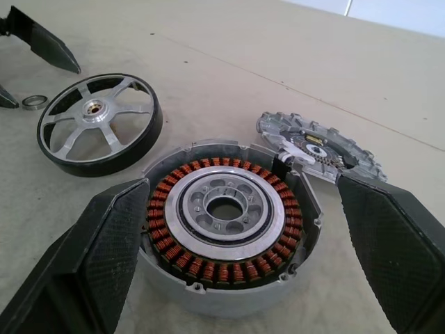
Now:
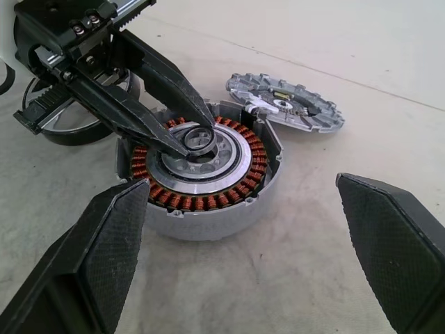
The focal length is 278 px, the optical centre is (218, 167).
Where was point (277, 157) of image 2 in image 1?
[315, 221]
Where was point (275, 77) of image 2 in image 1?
[306, 118]
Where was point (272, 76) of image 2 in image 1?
[304, 116]
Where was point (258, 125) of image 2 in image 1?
[292, 177]
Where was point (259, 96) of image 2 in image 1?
[291, 140]
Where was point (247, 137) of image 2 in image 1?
[279, 190]
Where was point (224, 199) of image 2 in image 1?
[252, 270]
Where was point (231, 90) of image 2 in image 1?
[263, 132]
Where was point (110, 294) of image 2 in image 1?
on the gripper
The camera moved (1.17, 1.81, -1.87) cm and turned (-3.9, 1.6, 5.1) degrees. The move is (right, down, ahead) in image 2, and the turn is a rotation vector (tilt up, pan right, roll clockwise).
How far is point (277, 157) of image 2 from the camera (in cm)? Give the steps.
Same point in image 1: (315, 221)
Lens distortion: small
Without the rotation = (315, 221) rotated by (3.9, -1.6, -5.1) degrees = (309, 193)
Shift in y = 193 − 157 = 36 px
Pixels from centre = 193 − 167 = 26 px
Depth = (focal length × move down − pixels from centre × move ahead) ÷ shift = (278 × 1.81 − 26 × (-1.87)) ÷ 36 = (503.18 − (-48.62)) ÷ 36 = 551.8 ÷ 36 = 15.3 cm
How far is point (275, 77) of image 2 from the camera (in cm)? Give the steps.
Same point in image 1: (306, 118)
Lens distortion: small
Without the rotation = (306, 118) rotated by (3.9, -1.6, -5.1) degrees = (293, 91)
Shift in x = 293 − 275 = 18 px
Pixels from centre = 293 − 218 = 75 px
Depth = (focal length × move right − pixels from centre × move ahead) ÷ shift = (278 × 1.17 − 75 × (-1.87)) ÷ 18 = (325.26 − (-140.25)) ÷ 18 = 465.51 ÷ 18 = 25.9 cm
